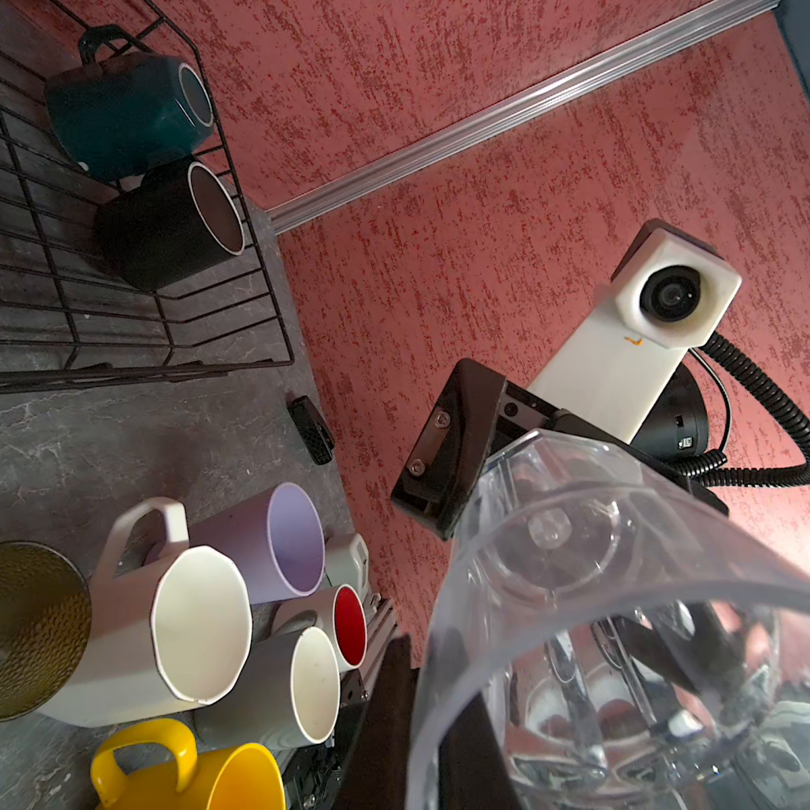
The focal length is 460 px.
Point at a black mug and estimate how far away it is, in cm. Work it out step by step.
Position in the image: (168, 229)
Endpoints: (102, 252), (230, 198)
Size in the image = √((230 - 102)² + (252 - 198)²) = 139 px
Physical size ≈ 12.2 cm
Depth = focal length · physical size / size in the image = 460 · 12.2 / 139 = 40.4 cm
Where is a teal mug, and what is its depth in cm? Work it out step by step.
Position in the image: (127, 105)
Endpoints: (82, 167), (168, 56)
Size in the image = √((168 - 82)² + (167 - 56)²) = 140 px
Physical size ≈ 12.0 cm
Depth = focal length · physical size / size in the image = 460 · 12.0 / 140 = 39.4 cm
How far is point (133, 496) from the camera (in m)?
0.388
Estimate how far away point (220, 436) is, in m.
0.525
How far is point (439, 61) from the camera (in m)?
0.678
